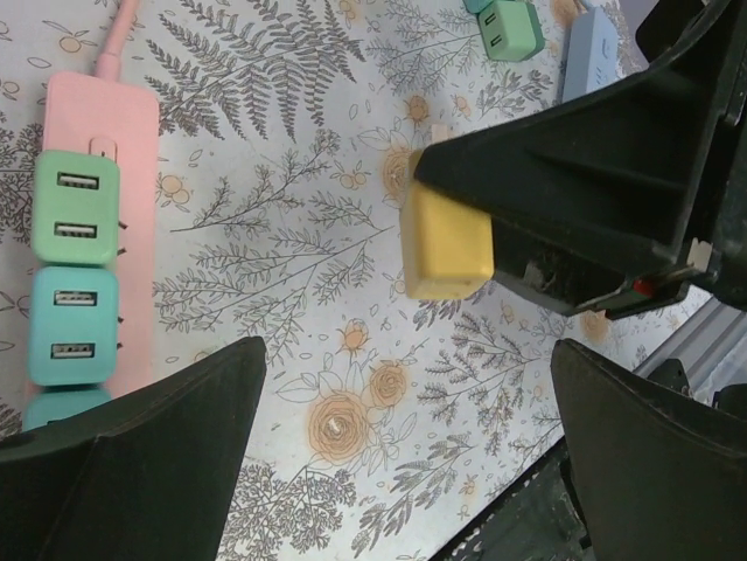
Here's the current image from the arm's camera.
1. Is the pink power strip located left or right of the gripper in the camera view?
a) right
b) left
b
2. To reach the pink power strip, which way would the yellow plug at 446,233 need to slide across the image, right or left?
a) right
b) left
b
3. what side of the light blue plug at 75,291 is the gripper on, horizontally speaking, in this image?
a) right
b) left
a
4. Up or down in the image: which way must the pink power strip move to reach the light blue plug at 75,291?
a) down
b) up
a
5. Toward the pink power strip in the image: is the yellow plug at 446,233 moved up or down?
a) down
b) up
b
